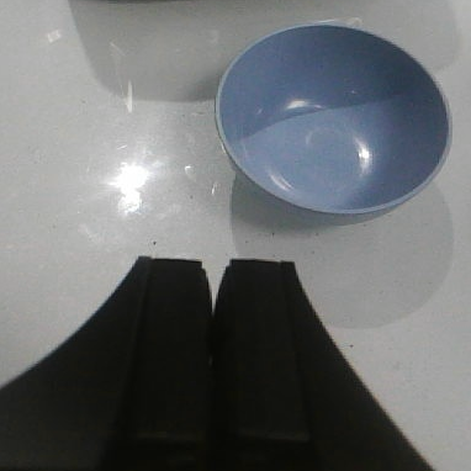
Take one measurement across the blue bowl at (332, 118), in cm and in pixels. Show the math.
Actual size ≈ 13.2 cm
Edge pixels: (217, 119), (449, 119)
Size in pixels = 449 - 217 = 232 px
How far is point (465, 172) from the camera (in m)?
0.395
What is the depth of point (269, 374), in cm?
8.2
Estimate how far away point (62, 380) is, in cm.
7.6
